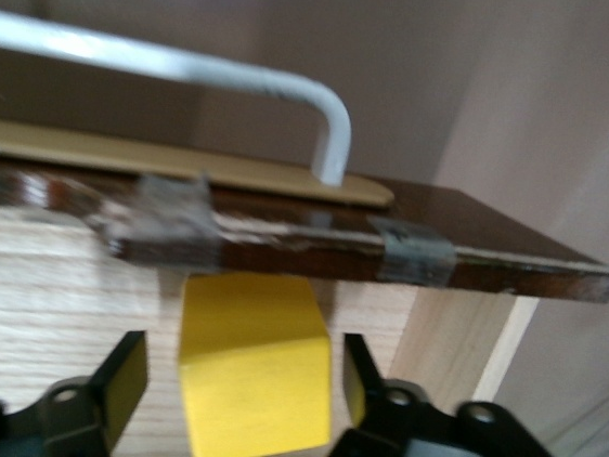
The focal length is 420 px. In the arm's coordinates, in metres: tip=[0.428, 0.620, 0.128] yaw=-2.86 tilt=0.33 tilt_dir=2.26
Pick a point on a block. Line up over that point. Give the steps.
Block: pixel (251, 365)
Spot straight below the gripper: (248, 351)
Error right in the image ≈ 0.000 m
Error up in the image ≈ 0.015 m (as if seen from straight overhead; perspective puts the point's pixel below the landing spot)
Image right, in the arm's axes = (cos(yaw), sin(yaw)) = (cos(-2.86), sin(-2.86)) = (-0.961, -0.278)
Image up, in the arm's axes = (-sin(yaw), cos(yaw)) = (0.278, -0.961)
Move = error right × image right + error up × image up = 0.000 × (-0.961, -0.278) + 0.015 × (0.278, -0.961) = (0.004, -0.014) m
Goal = tip + move = (0.428, 0.620) + (0.004, -0.014) = (0.432, 0.606) m
Distance to move = √(0.004² + (-0.014)²) = 0.015 m
Lined up to begin with (within 0.02 m)? 0.015 < 0.02, so yes
